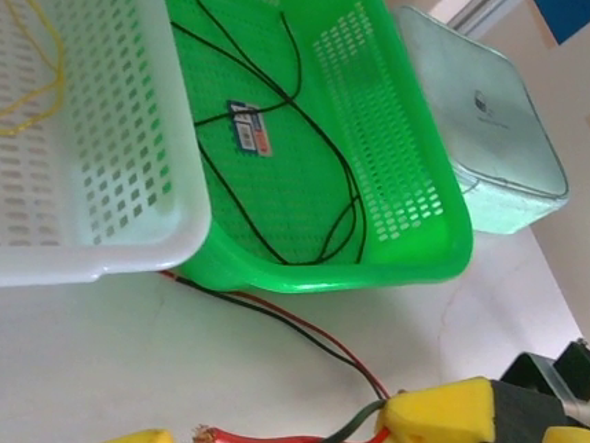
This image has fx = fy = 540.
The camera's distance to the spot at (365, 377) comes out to 43.6 cm.
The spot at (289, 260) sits 44.7 cm from the camera.
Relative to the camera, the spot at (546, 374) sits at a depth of 23.7 cm.
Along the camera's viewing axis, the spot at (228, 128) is 47.7 cm out.
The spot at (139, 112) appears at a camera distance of 33.3 cm.
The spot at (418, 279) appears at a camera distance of 38.6 cm.
